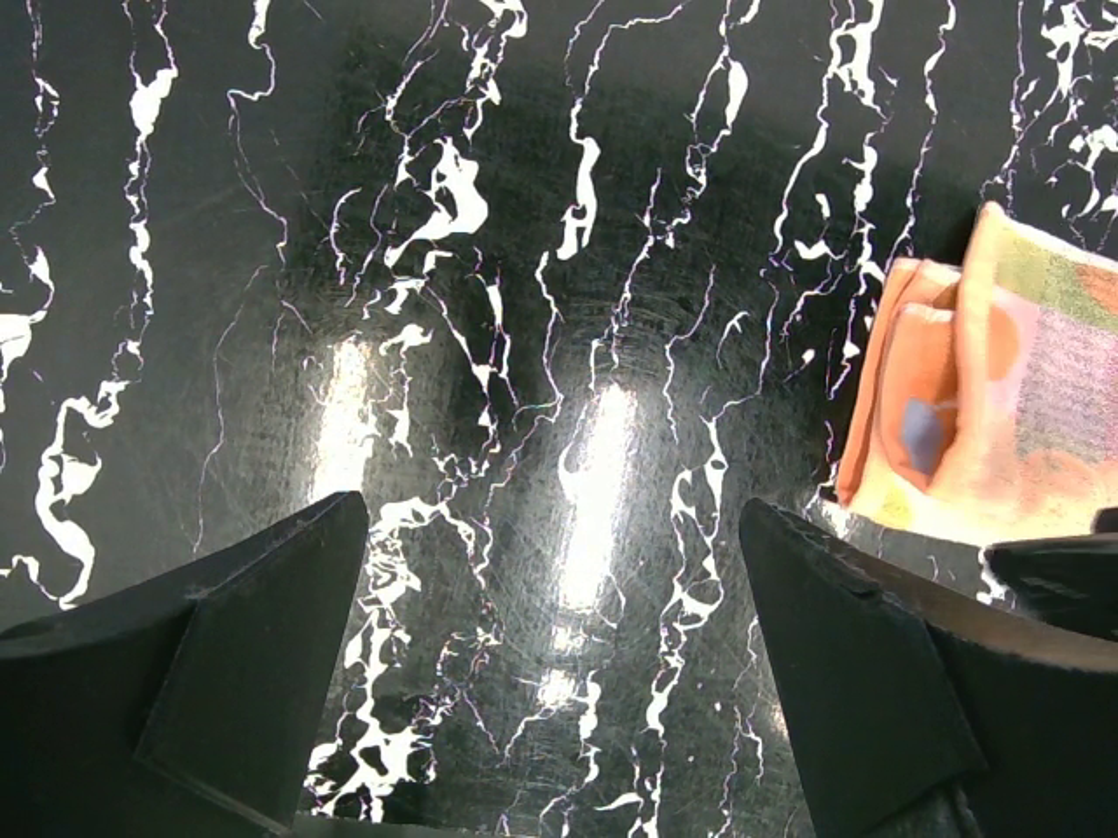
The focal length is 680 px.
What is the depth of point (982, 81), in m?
0.308
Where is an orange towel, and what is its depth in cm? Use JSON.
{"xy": [996, 402], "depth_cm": 29.6}
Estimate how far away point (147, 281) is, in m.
0.277
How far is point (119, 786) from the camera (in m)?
0.068
